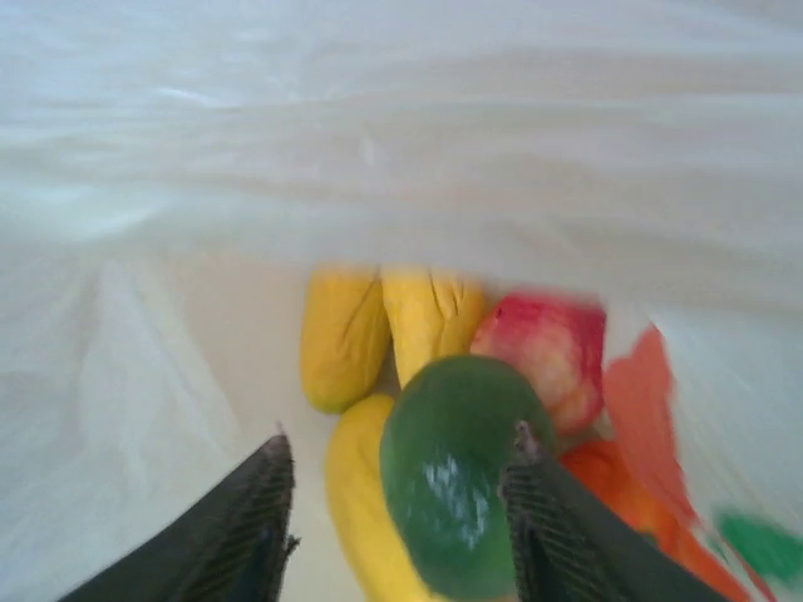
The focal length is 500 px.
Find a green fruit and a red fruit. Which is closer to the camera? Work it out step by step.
Green fruit: pixel (449, 427), depth ≈ 16.1 cm
Red fruit: pixel (547, 335), depth ≈ 19.6 cm
Comparison: 16.1 < 19.6
Closer: green fruit
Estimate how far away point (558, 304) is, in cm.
20.5
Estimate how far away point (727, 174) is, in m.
0.25
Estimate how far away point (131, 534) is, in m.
0.29
